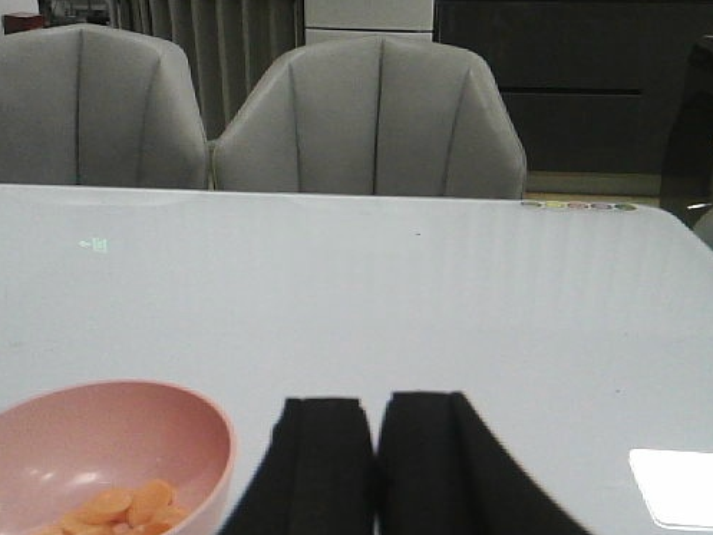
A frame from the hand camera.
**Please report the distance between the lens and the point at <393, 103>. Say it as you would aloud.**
one hundred thirteen centimetres

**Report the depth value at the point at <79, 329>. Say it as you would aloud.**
fifty-six centimetres

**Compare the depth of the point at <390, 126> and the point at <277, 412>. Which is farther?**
the point at <390, 126>

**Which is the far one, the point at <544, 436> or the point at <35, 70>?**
the point at <35, 70>

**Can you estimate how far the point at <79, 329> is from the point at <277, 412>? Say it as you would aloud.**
twenty centimetres

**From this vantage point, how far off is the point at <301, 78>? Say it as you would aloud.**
one hundred thirteen centimetres

